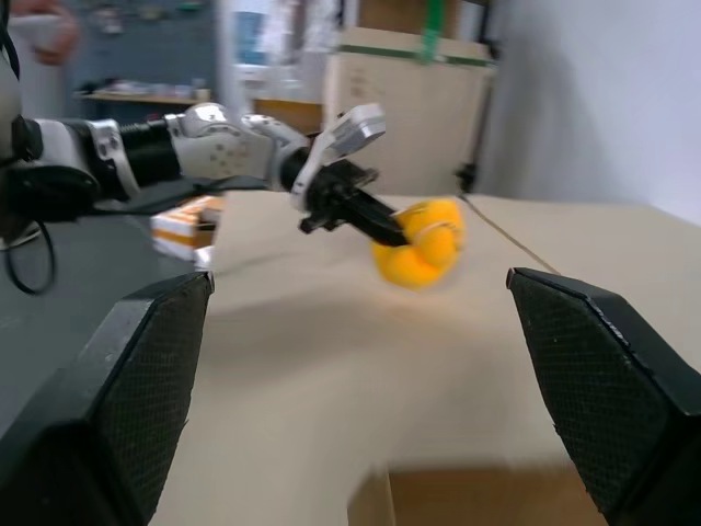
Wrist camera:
Input: What depth does the camera see the spot at pixel column 535, row 353 at? Use millimetres.
Output: 93
Input: Q: distance between the spot at pixel column 131, row 447 and the spot at pixel column 647, row 357? Use millimetres.
Output: 76
Input: Work out how far the spot at pixel column 100, row 171 is from the camera's viewpoint. Use millimetres.
Output: 358
Input: Is the spot at pixel column 187, row 304 or is the spot at pixel column 341, row 144 the farther one from the camera?
Output: spot at pixel column 341, row 144
Input: The spot at pixel column 647, row 357 — depth? Use millimetres.
Output: 63
